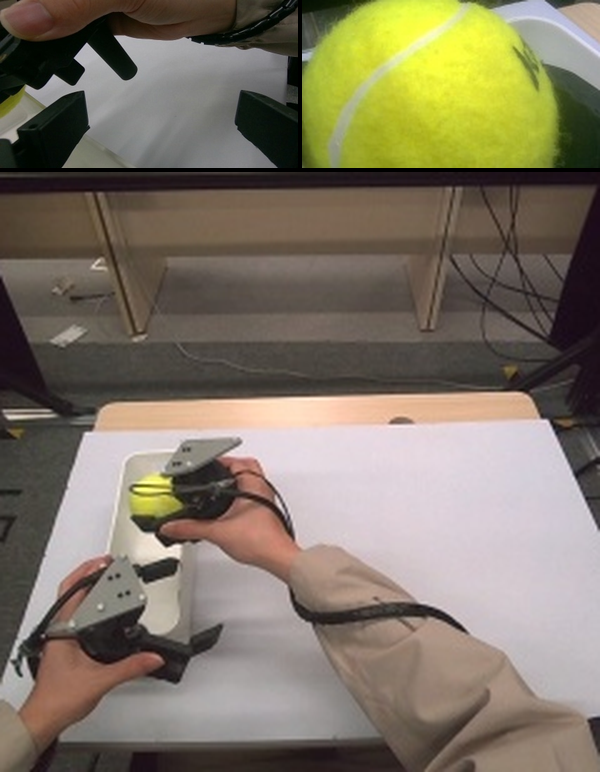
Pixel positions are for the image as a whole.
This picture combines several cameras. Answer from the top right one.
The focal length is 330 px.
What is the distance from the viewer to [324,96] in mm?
70

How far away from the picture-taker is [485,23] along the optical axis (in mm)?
79

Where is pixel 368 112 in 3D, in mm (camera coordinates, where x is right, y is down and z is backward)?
(-17, 6, -66)

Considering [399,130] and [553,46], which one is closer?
[399,130]

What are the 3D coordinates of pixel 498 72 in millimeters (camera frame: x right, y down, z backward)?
(10, -3, -74)

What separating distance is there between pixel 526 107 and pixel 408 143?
2.7 centimetres

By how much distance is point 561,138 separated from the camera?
9.2 cm

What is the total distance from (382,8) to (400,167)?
36mm

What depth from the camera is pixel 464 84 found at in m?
0.070

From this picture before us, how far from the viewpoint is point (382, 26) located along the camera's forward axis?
0.071m

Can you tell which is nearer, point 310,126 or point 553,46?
point 310,126

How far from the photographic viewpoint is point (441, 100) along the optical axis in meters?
0.068

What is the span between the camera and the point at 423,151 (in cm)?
6.9

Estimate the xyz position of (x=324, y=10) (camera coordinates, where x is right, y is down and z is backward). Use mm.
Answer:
(-485, -284, -1199)

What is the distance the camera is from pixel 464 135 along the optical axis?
0.230 ft

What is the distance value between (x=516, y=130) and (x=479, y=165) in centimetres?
1.1

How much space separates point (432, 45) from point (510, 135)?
0.025 m

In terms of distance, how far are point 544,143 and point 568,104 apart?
0.013 m

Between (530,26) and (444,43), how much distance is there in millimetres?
150

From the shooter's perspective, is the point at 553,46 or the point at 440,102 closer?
the point at 440,102

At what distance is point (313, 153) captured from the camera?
7.3cm
